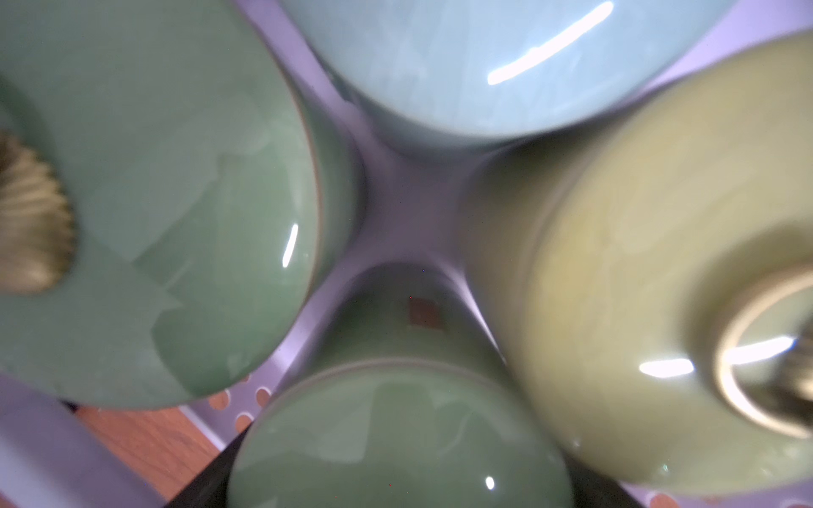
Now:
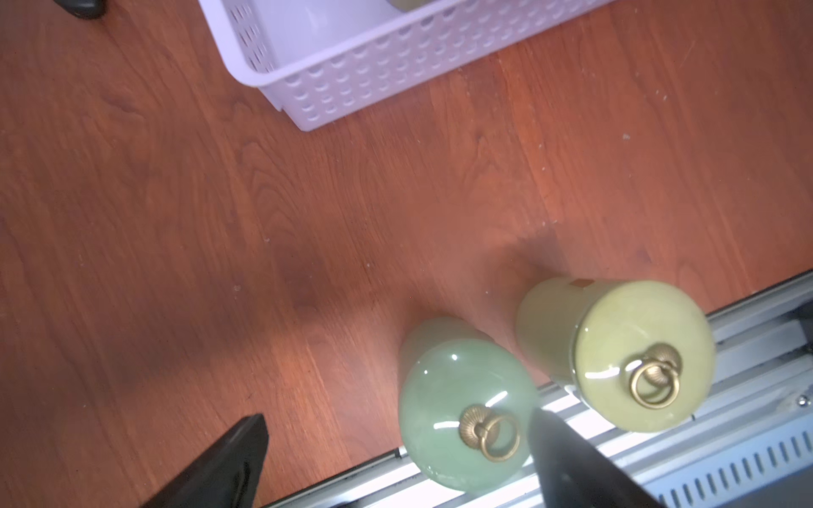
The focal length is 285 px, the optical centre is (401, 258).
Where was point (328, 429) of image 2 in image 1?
out of view
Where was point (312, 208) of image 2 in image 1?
out of view
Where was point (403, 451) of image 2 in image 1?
out of view
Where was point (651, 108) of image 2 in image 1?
out of view
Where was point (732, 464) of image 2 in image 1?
out of view
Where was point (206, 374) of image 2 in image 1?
out of view
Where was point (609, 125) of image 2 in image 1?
out of view
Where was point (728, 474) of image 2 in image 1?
out of view
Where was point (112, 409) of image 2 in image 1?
out of view
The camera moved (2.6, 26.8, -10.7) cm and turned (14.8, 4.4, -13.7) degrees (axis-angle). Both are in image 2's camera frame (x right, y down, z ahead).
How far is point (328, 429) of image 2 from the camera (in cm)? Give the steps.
Match in image 1: out of view, so can't triangulate
Estimated depth ~ 23.9 cm
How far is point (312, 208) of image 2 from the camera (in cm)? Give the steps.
Match in image 1: out of view, so can't triangulate
Estimated depth ~ 24.0 cm
